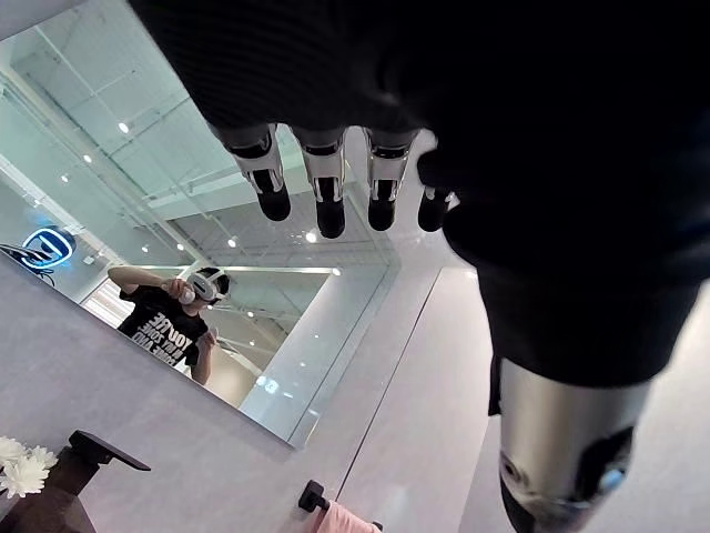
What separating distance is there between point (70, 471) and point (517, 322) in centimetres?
52.1

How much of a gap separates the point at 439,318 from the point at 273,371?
1.773 ft

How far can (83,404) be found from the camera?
0.443 meters

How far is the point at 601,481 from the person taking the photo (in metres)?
0.082

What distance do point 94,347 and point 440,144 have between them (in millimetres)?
564

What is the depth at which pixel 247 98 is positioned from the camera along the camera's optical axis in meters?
0.078

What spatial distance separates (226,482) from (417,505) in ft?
1.432

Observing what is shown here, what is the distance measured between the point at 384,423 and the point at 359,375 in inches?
5.49

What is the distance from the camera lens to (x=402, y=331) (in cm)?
103.7

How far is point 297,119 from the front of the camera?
8.3 cm

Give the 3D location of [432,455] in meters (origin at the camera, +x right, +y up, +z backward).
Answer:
(0.160, -0.432, -0.815)

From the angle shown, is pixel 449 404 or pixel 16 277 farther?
pixel 449 404

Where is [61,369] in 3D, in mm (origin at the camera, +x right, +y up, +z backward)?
(-393, -117, -426)

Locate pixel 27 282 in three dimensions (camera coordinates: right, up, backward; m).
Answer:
(-0.420, -0.005, -0.408)

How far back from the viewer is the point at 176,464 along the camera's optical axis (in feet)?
1.742

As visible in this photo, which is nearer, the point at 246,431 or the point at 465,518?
the point at 246,431

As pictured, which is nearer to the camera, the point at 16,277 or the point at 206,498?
the point at 16,277

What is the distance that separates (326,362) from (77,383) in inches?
18.74

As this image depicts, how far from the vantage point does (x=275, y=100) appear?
78mm

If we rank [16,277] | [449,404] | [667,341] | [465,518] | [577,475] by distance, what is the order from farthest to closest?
[449,404] → [465,518] → [16,277] → [577,475] → [667,341]

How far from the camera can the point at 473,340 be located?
0.941 metres

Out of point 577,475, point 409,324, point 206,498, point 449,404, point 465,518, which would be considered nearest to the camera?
point 577,475

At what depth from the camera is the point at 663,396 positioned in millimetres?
712
